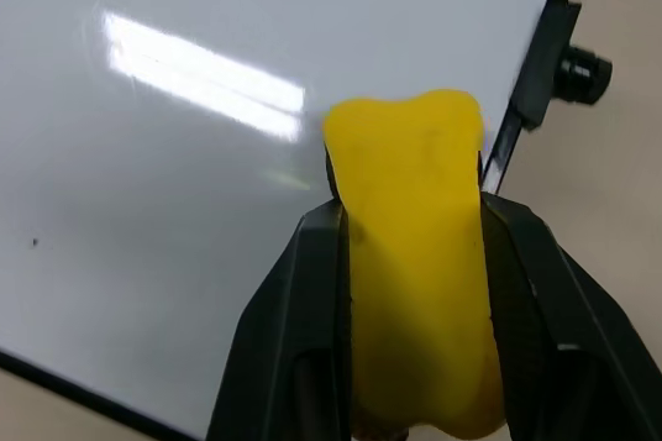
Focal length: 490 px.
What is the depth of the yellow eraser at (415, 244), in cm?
9.4
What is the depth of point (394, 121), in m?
0.102
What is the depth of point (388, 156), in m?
0.098
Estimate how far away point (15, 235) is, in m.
0.114
